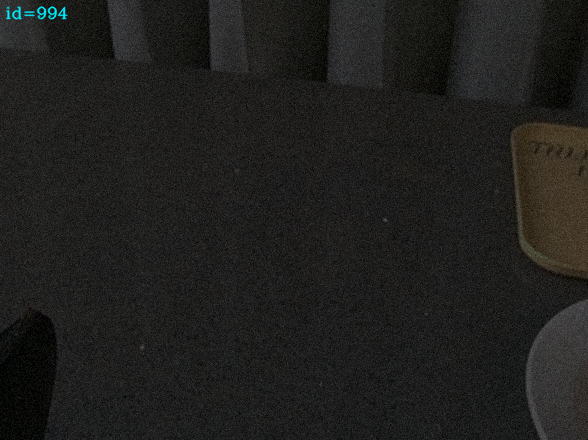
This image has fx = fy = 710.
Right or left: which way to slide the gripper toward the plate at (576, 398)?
The answer is right.
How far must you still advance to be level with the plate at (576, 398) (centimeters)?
19.0 cm ahead.
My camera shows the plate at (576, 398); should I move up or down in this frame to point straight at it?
Needs to go down.
